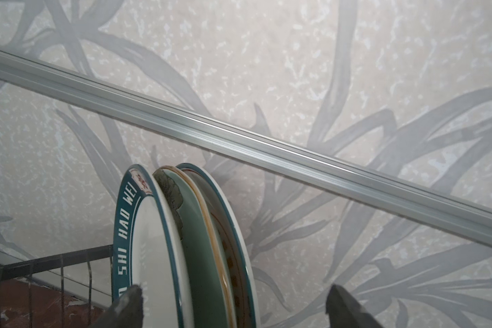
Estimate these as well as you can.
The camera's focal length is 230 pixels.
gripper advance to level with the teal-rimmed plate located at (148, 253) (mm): 114
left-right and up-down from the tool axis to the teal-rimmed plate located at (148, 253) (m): left: 0.090, down: 0.099
